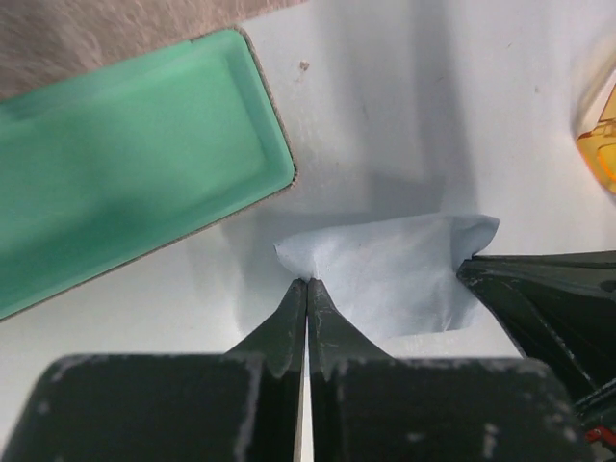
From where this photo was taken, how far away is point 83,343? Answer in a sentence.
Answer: I'd say 15.9 centimeters.
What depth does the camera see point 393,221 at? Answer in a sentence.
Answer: I'd estimate 19.6 centimeters.
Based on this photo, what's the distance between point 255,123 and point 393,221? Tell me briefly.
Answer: Straight line: 8.5 centimeters.
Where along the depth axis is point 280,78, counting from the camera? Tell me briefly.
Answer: Somewhere near 16.2 centimeters.
